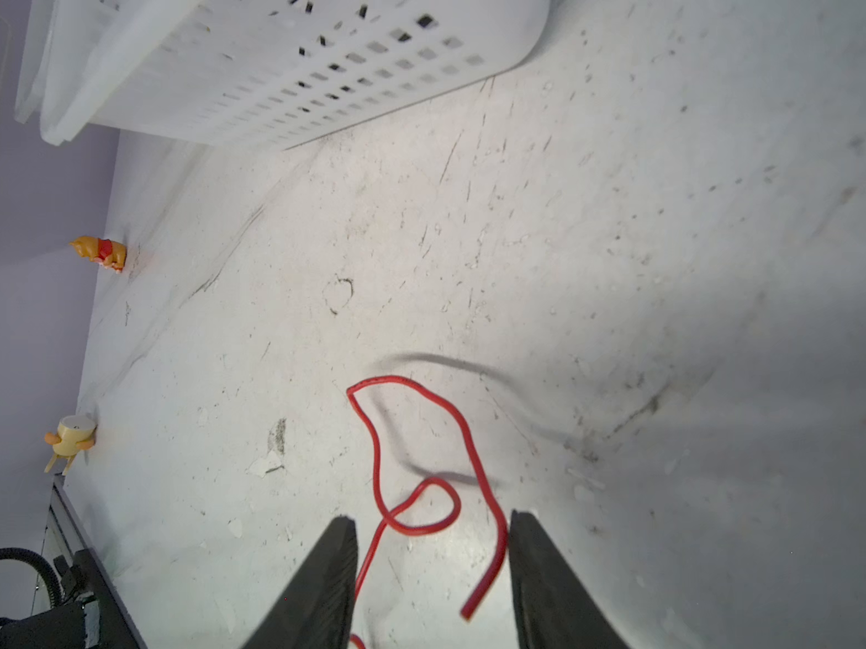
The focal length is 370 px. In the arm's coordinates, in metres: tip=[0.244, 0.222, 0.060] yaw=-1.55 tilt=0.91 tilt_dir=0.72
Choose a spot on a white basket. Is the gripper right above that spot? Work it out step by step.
White basket: pixel (215, 72)
Where the gripper would land: (503, 497)
Gap right in the image ≈ -0.072 m
Gap up in the image ≈ 0.143 m
Image right, in the arm's axes = (cos(yaw), sin(yaw)) = (cos(-1.55), sin(-1.55)) = (0.021, -1.000)
Image up, in the arm's axes = (-sin(yaw), cos(yaw)) = (1.000, 0.021)
Move = gap right × image right + gap up × image up = -0.072 × (0.021, -1.000) + 0.143 × (1.000, 0.021) = (0.141, 0.075) m
New position = tip + move = (0.244, 0.222) + (0.141, 0.075) = (0.385, 0.297) m
Distance to move = √(0.141² + 0.075²) = 0.160 m
Lined up (within 0.02 m)? 0.160 ≥ 0.02, so no
